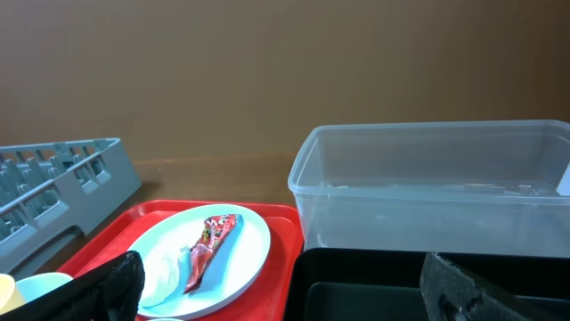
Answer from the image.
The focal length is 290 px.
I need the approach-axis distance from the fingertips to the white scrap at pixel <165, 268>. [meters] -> 0.187 meters or so.
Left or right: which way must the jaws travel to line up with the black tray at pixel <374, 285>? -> Confirmed: right.
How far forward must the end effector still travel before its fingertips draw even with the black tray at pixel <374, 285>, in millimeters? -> Around 145 millimeters to go.
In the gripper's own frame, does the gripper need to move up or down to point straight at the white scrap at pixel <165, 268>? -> Move down.
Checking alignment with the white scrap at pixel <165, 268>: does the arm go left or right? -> Left, as far as I can tell.
